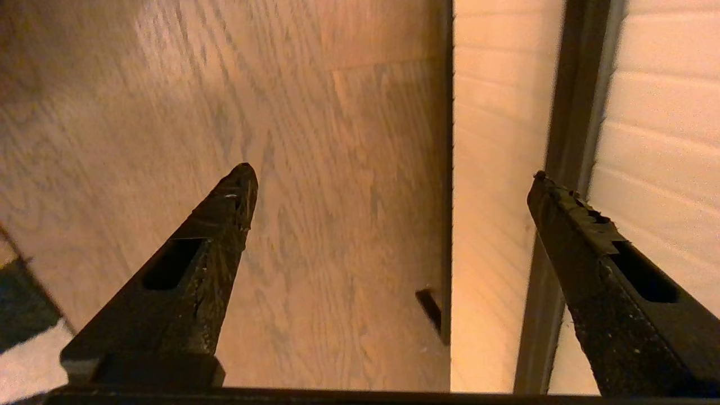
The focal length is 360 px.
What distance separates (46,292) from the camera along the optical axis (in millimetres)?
395

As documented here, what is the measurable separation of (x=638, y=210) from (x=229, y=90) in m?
0.345

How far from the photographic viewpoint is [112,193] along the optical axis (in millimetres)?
374

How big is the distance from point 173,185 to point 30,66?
0.497 ft

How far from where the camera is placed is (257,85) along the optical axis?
367 mm

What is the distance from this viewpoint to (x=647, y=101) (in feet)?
0.473

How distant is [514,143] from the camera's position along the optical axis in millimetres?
241

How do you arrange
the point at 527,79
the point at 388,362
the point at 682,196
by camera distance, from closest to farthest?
1. the point at 682,196
2. the point at 527,79
3. the point at 388,362

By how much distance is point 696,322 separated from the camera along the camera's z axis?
0.228 ft

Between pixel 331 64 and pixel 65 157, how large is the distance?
0.902 ft

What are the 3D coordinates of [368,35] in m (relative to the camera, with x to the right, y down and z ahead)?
(0.007, -0.173, 0.374)

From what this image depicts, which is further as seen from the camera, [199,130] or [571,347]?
[199,130]

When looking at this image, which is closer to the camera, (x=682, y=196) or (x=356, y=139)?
(x=682, y=196)

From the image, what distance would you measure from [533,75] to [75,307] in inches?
20.12

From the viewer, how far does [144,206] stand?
1.272 feet

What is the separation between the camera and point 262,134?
38.8 cm

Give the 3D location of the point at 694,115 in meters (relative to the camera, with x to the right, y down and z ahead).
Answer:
(0.119, -0.031, 0.129)

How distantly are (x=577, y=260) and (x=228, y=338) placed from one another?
49.2 cm

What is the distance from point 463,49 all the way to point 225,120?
0.789 ft

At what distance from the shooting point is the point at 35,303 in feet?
1.301

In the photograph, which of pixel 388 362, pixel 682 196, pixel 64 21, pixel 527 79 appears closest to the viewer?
pixel 682 196

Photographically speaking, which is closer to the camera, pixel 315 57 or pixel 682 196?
pixel 682 196

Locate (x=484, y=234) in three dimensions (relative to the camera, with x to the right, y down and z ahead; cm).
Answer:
(10.4, 2.7, 30.9)
